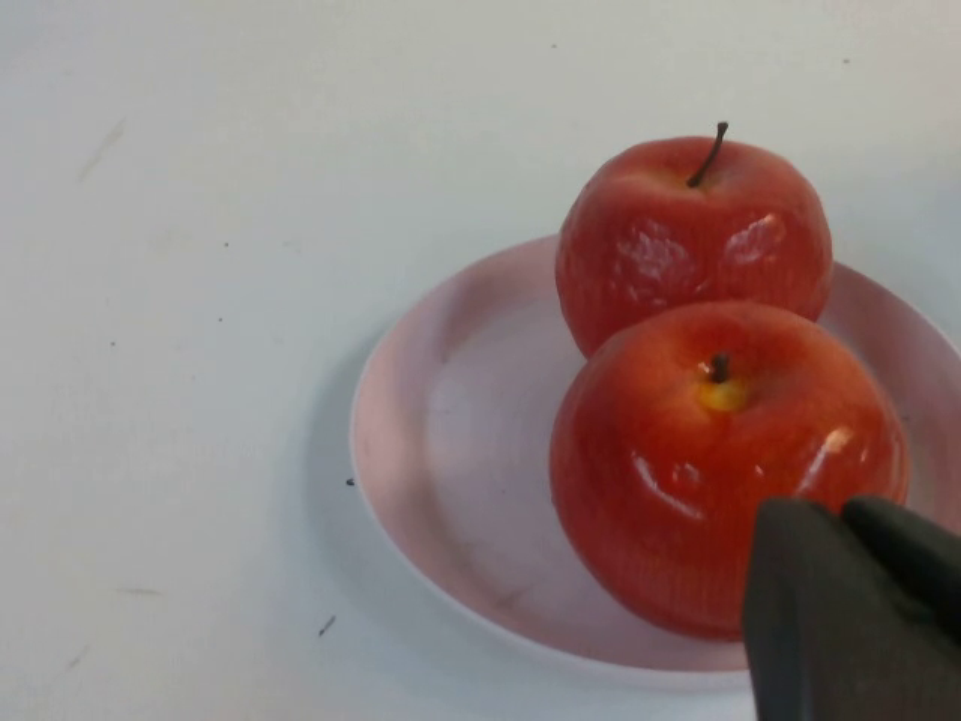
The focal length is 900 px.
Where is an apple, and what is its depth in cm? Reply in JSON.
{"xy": [718, 406], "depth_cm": 20.1}
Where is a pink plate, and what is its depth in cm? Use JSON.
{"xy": [461, 386], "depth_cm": 31.0}
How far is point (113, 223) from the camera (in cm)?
41.6
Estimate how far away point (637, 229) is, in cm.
24.3
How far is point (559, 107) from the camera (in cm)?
46.1
